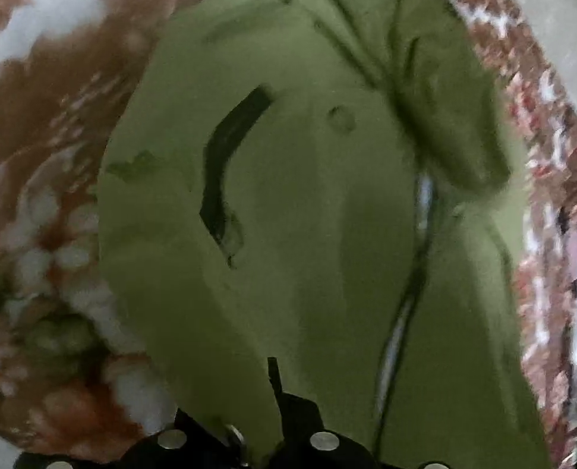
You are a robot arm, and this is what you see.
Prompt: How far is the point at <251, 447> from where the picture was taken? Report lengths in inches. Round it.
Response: 3 inches

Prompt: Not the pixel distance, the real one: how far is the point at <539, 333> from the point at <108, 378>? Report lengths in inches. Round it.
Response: 38 inches

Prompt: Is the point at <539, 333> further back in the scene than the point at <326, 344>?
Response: yes

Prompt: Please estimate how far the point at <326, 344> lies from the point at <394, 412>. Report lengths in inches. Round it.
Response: 5 inches

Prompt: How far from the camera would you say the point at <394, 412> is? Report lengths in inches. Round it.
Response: 14 inches

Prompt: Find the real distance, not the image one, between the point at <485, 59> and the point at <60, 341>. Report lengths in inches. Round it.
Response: 36 inches

